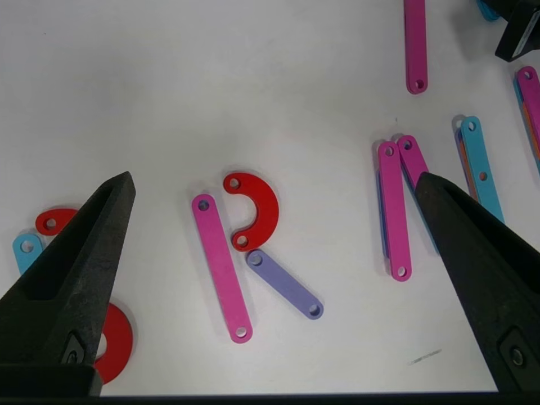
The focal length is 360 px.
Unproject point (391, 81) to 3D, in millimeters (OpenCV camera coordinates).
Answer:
(116, -116, 352)

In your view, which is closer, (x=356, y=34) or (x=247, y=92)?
(x=247, y=92)

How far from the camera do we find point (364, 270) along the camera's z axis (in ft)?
1.136

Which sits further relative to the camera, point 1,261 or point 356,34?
point 356,34

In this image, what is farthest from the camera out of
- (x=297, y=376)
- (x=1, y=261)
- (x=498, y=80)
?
(x=498, y=80)

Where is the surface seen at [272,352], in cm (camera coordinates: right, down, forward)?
(0.2, 13.4, 32.6)

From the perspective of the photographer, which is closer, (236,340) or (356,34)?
(236,340)

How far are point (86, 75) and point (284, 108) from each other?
17.0 centimetres

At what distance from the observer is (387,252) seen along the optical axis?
1.145ft

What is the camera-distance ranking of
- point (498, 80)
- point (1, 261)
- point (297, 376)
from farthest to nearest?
point (498, 80), point (297, 376), point (1, 261)

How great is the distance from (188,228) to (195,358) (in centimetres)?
11.3

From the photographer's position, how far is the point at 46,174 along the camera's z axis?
282 mm

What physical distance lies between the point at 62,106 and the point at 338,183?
0.807 feet

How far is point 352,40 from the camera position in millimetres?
343

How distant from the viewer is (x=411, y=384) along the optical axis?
14.12 inches

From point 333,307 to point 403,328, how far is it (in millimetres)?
75

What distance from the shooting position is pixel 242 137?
31.9cm

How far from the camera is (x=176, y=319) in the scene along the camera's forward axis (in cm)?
30.6

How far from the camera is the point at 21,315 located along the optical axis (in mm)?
69

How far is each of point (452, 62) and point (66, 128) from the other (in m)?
0.365

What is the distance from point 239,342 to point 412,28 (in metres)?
0.330

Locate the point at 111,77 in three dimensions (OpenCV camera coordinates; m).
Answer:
(-0.132, -0.104, 0.294)

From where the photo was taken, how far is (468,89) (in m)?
0.371
